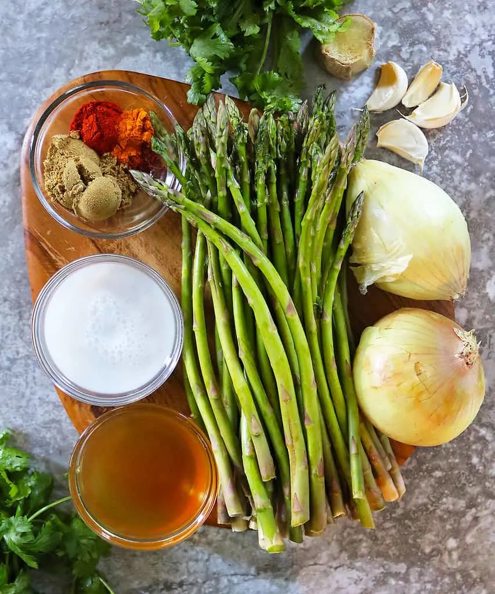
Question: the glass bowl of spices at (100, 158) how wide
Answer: Roughly 0.090 m.

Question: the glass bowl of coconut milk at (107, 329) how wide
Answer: Roughly 0.087 m.

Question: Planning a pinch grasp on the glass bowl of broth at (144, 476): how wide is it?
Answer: Roughly 0.085 m.

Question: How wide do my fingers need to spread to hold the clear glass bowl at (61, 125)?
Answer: Roughly 0.093 m.

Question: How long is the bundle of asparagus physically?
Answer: Roughly 0.252 m.

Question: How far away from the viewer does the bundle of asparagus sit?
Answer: Roughly 0.504 m.

